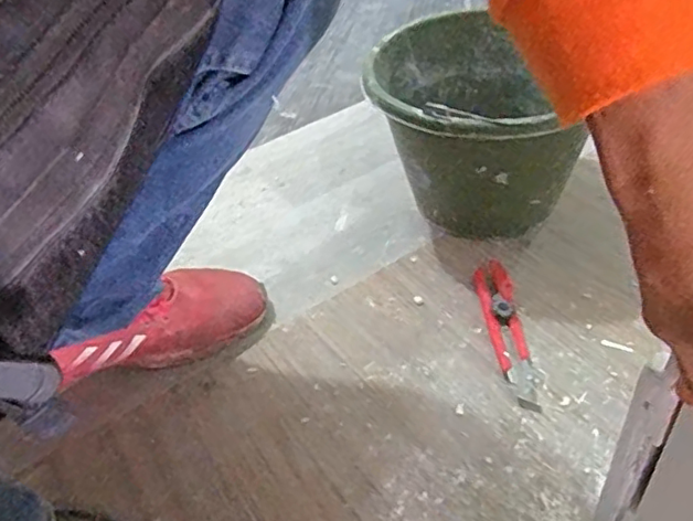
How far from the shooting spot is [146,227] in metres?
0.422

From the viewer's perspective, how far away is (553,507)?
1.520ft

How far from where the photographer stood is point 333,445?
523 mm

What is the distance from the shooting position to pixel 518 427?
20.23 inches

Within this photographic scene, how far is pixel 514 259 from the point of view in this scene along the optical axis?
65.3cm

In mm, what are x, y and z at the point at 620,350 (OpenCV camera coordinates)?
(239, 78, 557)

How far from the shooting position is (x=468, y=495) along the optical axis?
18.84 inches

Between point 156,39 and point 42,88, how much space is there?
0.172 feet

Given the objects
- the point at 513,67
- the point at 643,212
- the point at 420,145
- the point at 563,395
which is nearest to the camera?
the point at 643,212

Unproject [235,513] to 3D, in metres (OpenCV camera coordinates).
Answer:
(-0.085, 0.193, 0.488)

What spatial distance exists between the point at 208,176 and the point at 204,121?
60 millimetres

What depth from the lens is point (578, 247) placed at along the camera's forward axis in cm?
66.6

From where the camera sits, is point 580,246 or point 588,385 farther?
point 580,246

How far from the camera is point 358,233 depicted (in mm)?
713

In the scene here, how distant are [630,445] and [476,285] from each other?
27.4cm

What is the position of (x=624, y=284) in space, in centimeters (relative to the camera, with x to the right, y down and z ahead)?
(26.8, 2.3, 61.9)

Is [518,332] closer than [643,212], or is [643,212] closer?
[643,212]

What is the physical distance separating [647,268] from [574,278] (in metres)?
0.412

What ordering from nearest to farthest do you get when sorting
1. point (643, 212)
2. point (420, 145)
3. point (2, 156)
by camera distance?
point (2, 156)
point (643, 212)
point (420, 145)

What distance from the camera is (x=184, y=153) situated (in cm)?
38.2

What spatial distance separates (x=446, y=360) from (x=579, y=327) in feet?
0.414

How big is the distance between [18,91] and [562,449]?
45.0cm

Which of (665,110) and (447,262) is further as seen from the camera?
(447,262)
